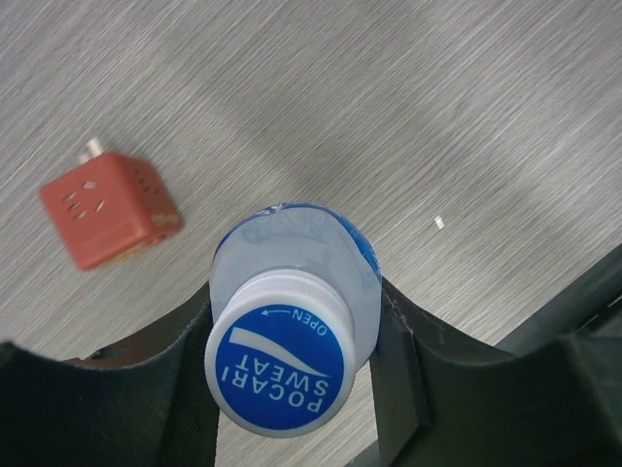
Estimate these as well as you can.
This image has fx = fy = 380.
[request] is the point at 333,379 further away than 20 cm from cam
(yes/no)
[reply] no
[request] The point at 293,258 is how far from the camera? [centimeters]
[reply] about 10 cm
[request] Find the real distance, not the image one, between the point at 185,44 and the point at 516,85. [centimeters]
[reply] about 24 cm
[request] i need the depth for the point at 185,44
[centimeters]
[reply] about 27 cm
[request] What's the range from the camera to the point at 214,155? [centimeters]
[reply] about 28 cm
